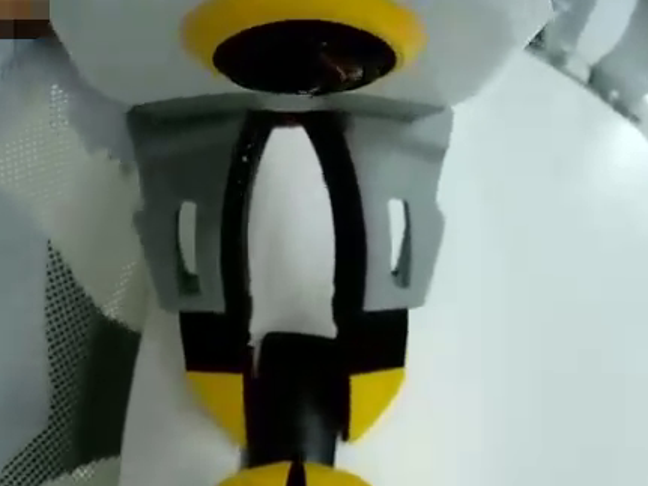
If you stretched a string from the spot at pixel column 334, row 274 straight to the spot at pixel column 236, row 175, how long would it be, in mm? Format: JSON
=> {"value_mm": 44}
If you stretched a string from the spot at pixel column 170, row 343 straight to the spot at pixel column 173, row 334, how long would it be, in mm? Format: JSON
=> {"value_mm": 5}
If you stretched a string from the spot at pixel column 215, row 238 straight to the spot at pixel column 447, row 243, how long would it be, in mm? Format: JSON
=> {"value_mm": 152}
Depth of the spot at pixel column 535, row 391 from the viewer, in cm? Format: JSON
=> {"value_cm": 14.9}
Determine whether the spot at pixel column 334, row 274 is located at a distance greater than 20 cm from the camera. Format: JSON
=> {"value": false}
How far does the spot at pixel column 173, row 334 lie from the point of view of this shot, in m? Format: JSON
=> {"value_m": 0.145}
